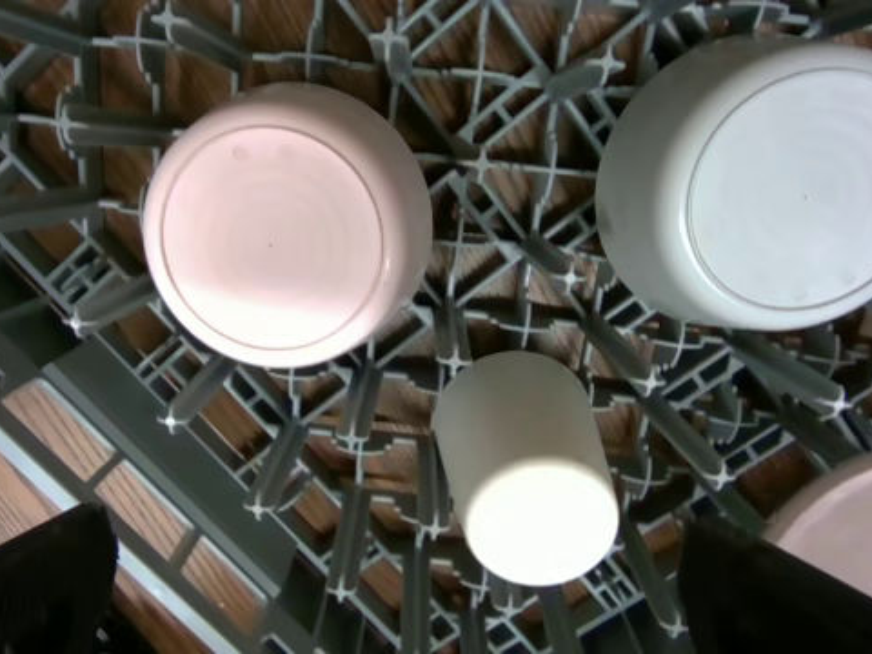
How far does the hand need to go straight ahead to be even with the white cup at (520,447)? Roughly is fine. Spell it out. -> One hundred two millimetres.
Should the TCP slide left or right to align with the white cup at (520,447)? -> Right.
